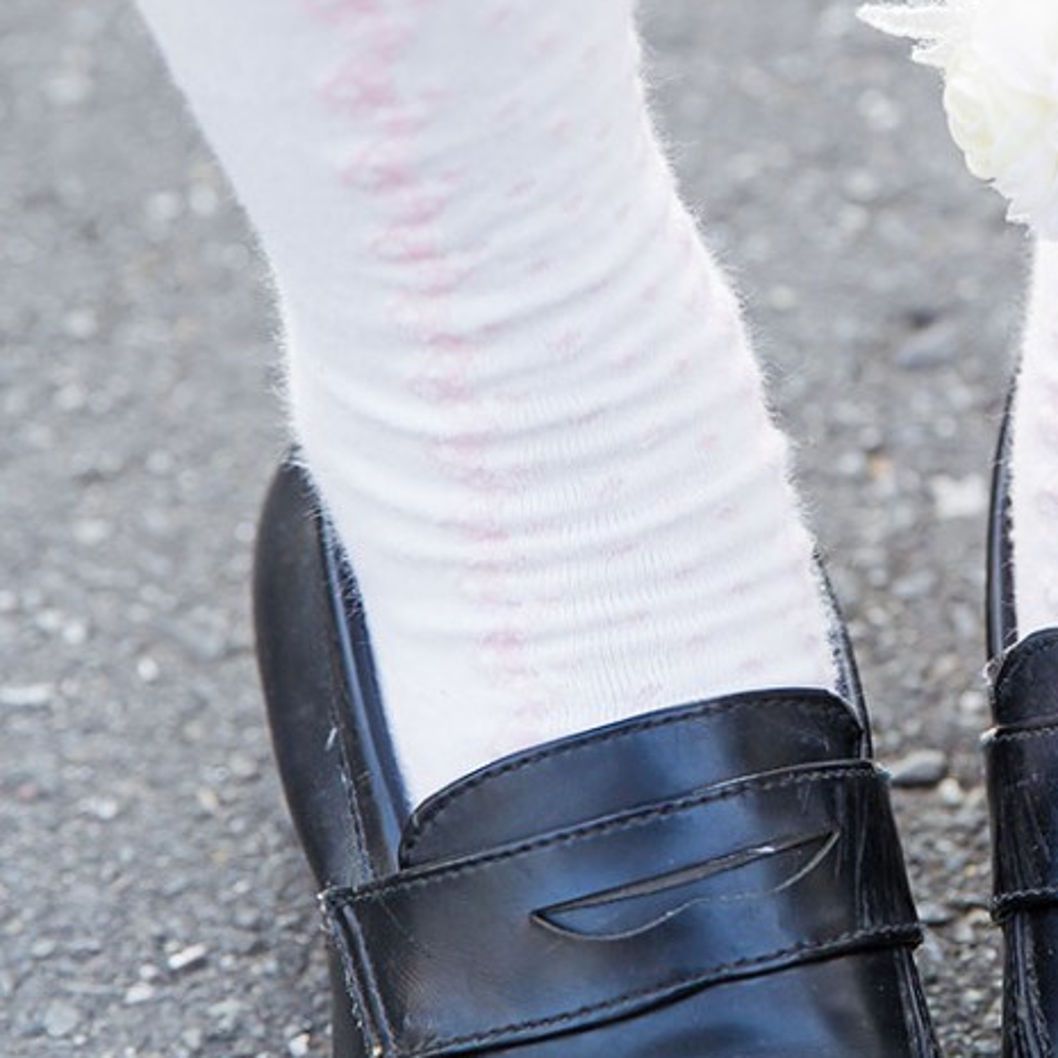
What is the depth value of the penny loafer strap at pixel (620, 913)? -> 0.642 m
